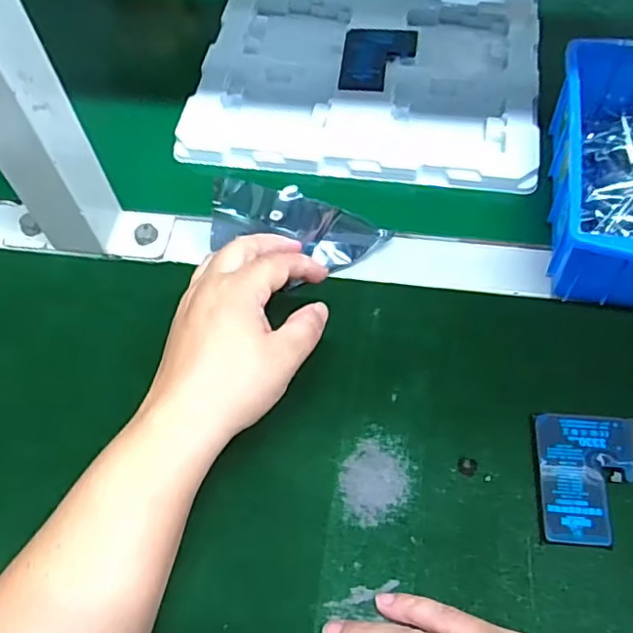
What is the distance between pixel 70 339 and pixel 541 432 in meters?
0.30

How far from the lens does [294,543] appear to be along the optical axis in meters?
0.31

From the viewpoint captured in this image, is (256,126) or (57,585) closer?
(57,585)

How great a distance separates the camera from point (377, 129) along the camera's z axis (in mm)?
479

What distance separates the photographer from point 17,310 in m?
0.42

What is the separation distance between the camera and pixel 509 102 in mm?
495

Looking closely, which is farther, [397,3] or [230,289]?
[397,3]

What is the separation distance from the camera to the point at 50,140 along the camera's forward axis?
363mm

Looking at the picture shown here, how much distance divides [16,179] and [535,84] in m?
0.40

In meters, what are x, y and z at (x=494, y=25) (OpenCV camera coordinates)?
(0.162, -0.260, 0.563)

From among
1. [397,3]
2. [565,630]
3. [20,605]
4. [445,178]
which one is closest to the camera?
[20,605]

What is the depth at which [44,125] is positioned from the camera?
355 mm

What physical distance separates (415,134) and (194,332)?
272 millimetres

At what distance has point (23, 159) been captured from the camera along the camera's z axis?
371mm

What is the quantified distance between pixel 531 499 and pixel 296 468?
0.436ft

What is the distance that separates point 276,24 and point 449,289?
0.33 meters

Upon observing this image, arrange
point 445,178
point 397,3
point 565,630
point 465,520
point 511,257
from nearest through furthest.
point 565,630
point 465,520
point 511,257
point 445,178
point 397,3

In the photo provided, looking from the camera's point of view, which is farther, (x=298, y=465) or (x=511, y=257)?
(x=511, y=257)

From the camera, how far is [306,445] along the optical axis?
13.50 inches

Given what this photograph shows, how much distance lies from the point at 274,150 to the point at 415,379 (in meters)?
0.22

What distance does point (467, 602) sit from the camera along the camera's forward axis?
0.29 m

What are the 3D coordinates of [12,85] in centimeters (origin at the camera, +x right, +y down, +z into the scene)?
(-15.6, -11.7, 32.8)

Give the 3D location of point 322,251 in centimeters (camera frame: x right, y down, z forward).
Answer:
(0.5, -4.3, 40.9)
